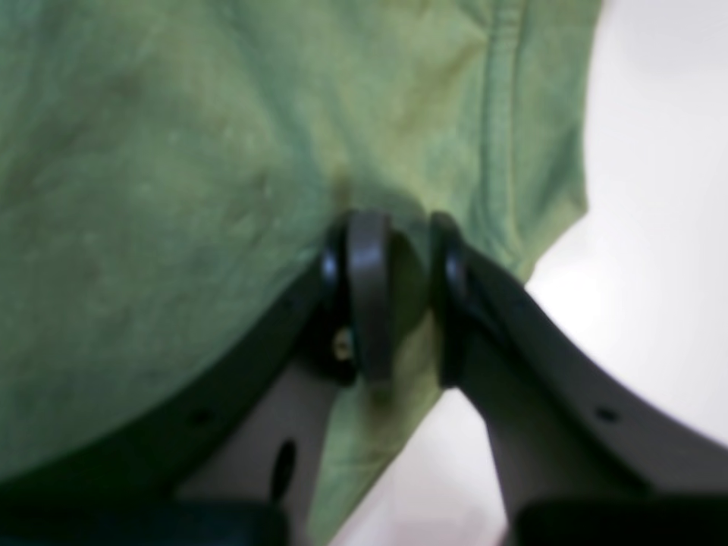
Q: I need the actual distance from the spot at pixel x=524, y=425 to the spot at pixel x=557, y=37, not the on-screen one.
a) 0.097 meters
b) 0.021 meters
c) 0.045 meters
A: a) 0.097 meters
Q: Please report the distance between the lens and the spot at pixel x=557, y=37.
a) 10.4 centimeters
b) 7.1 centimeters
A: a) 10.4 centimeters
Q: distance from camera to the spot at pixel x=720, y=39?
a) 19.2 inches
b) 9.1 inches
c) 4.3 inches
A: c) 4.3 inches
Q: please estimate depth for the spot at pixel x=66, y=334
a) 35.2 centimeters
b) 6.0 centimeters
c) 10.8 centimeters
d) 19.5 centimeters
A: c) 10.8 centimeters
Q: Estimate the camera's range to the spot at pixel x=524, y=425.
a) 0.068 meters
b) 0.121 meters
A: a) 0.068 meters
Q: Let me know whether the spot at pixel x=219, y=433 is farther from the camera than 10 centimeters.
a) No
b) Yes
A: a) No
